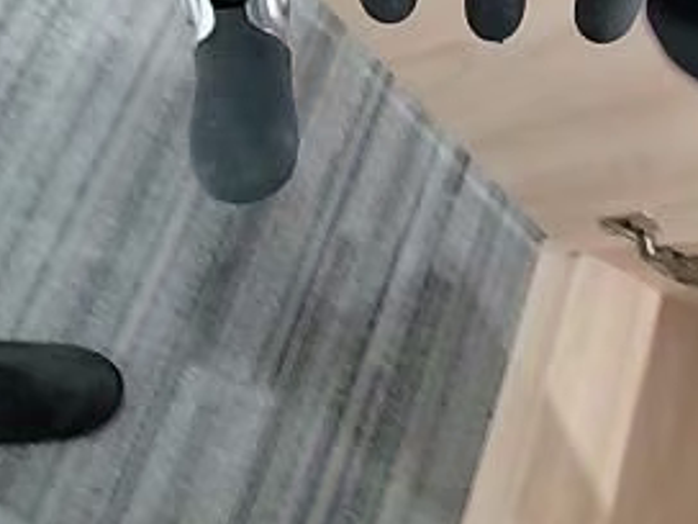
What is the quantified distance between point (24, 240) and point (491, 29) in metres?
0.464

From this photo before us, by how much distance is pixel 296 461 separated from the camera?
64.1cm

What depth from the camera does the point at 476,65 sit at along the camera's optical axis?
55.3cm

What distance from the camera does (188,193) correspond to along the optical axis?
613 mm

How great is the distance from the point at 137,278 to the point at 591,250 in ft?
1.199

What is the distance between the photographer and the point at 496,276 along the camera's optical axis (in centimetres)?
71.0

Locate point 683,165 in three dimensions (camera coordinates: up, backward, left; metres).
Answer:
(0.062, -0.497, -0.218)

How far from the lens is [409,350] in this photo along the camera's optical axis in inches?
26.70

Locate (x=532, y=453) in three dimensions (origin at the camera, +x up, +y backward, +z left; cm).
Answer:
(-15.5, -65.1, -15.0)

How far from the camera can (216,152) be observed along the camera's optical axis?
12.4 cm

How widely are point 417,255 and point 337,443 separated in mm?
165

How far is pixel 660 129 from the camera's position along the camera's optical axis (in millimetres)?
483

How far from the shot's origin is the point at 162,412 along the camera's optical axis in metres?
0.604

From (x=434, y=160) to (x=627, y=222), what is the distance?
178 mm

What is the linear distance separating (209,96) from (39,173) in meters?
0.491

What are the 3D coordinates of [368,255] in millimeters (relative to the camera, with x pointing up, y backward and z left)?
(6, -666, -17)

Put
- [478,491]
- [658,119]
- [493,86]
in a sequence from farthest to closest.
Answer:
[478,491] → [493,86] → [658,119]

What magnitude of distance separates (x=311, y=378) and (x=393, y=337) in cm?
7.7

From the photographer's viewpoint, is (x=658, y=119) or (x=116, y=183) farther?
(x=116, y=183)

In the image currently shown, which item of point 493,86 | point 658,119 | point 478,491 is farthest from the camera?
point 478,491

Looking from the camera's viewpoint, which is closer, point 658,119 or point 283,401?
point 658,119

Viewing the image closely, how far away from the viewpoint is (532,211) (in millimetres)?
678

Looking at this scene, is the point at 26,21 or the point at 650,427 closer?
the point at 26,21
